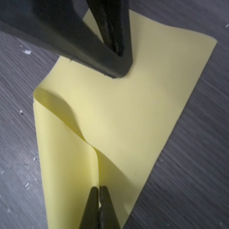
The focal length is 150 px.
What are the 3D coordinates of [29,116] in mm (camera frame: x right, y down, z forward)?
(-65, 2, 108)

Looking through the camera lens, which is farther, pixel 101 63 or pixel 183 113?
pixel 183 113

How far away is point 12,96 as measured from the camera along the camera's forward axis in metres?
0.11

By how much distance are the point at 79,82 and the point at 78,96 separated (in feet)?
0.03

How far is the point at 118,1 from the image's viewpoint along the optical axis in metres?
0.07

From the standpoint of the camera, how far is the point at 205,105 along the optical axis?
0.10m

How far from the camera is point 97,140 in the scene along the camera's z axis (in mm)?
103

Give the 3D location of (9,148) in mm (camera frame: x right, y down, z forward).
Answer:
(-79, 24, 105)

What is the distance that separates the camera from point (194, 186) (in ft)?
0.32

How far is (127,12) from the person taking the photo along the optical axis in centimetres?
7.8

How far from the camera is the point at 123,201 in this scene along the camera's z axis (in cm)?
9.8

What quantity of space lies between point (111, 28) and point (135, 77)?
37 mm

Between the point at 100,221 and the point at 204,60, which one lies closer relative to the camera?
the point at 100,221

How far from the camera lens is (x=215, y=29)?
0.370 ft

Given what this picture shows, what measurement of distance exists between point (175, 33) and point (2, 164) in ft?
0.52

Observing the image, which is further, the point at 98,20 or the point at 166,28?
the point at 166,28

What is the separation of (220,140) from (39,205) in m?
0.13

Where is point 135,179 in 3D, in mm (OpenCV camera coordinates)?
(13, 40, 100)

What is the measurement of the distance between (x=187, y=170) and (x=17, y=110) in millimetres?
128

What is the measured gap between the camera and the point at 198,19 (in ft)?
0.38

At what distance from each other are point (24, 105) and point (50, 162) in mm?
47
